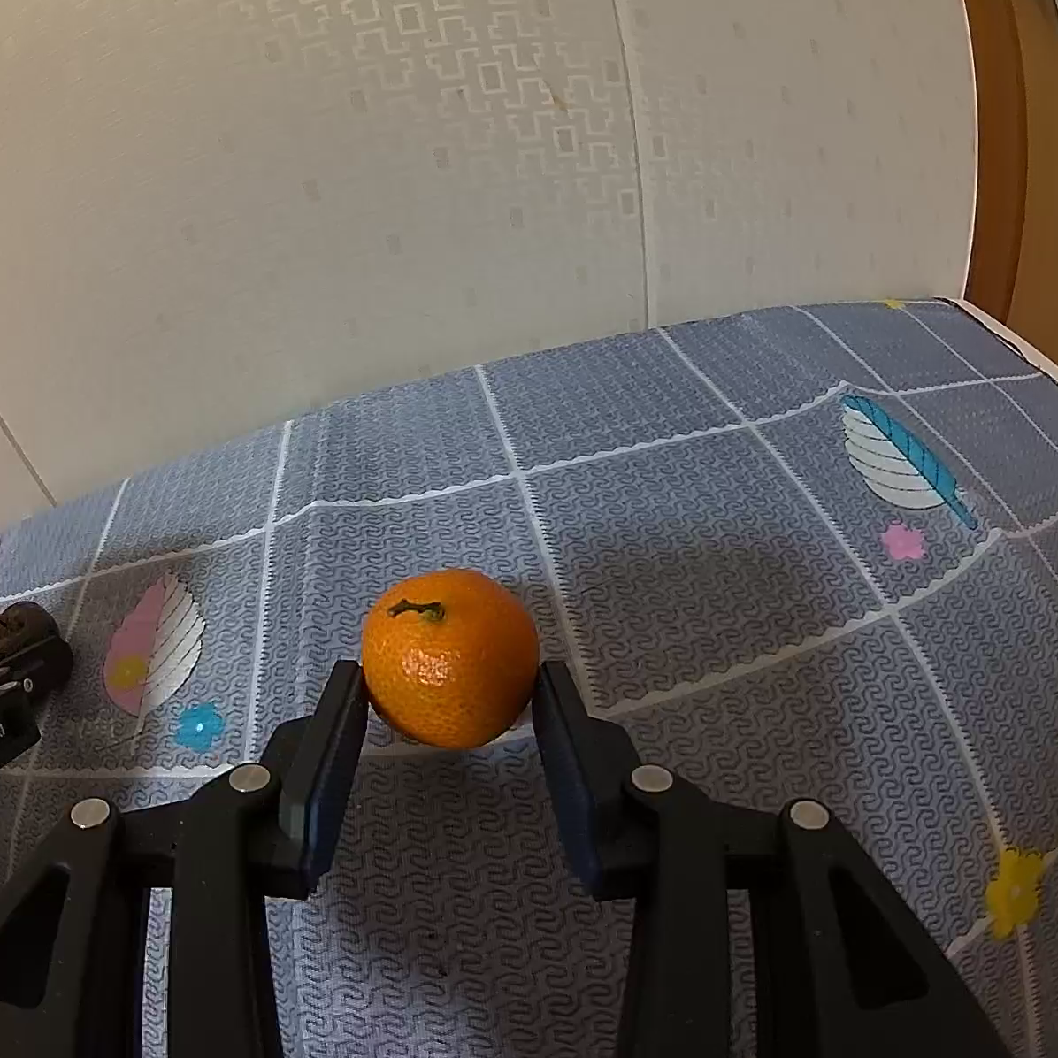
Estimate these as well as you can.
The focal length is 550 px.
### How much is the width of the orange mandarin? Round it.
~0.04 m

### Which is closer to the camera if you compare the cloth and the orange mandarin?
the orange mandarin

